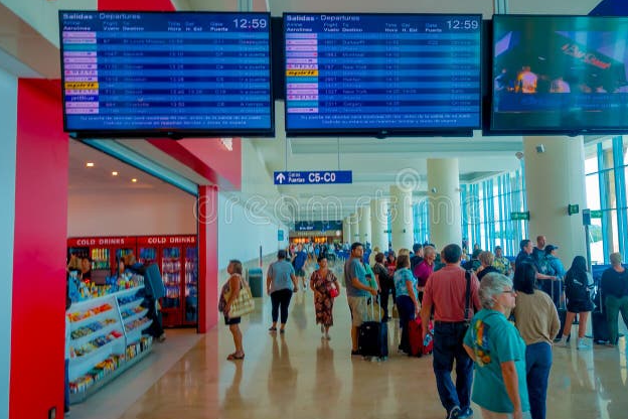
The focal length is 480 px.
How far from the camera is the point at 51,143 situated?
13.0ft

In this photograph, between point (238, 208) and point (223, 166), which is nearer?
point (223, 166)

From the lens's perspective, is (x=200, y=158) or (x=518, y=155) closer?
(x=200, y=158)

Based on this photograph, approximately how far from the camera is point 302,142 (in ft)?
57.2

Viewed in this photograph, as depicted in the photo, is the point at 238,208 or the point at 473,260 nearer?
the point at 473,260

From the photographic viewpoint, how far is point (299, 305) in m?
14.9

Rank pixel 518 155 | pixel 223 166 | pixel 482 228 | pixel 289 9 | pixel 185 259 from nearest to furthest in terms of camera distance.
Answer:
pixel 289 9 → pixel 223 166 → pixel 185 259 → pixel 518 155 → pixel 482 228

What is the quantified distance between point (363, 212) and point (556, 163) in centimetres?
3672

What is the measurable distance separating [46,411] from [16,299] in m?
1.01

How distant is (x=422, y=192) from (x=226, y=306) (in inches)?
1102

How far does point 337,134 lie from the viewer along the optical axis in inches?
121

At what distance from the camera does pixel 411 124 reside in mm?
3010

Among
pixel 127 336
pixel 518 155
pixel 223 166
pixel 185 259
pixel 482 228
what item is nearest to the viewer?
pixel 127 336

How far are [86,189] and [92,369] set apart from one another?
622 centimetres

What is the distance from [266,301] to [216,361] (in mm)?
8272

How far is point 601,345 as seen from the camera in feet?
26.1

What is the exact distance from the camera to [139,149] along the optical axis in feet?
21.1

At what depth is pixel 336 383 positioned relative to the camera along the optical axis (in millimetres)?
6443

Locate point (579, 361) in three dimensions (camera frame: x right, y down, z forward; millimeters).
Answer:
(3958, 2260, 7044)

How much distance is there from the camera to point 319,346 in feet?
28.8

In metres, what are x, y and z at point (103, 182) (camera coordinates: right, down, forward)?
(-4.69, -0.60, 11.13)

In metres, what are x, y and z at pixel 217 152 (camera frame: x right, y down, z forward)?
(-1.78, -1.06, 9.12)

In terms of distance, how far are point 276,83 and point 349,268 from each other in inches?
204
